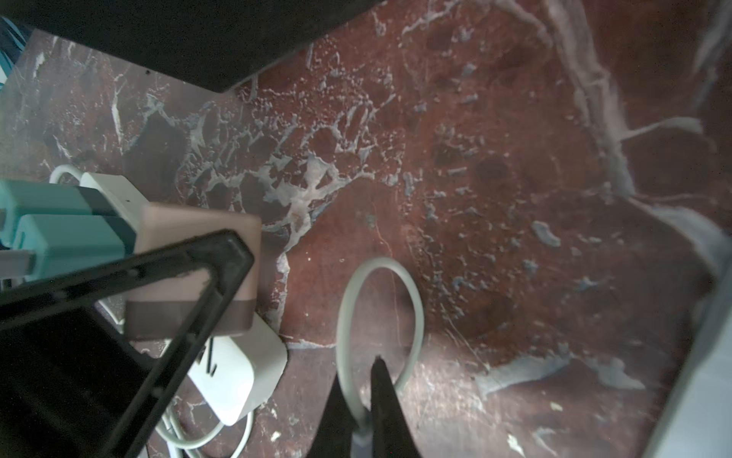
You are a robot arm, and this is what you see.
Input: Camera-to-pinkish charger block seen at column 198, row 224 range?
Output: ~94mm
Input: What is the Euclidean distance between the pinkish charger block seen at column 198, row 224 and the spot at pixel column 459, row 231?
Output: ~99mm
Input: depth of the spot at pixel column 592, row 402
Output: ~86mm
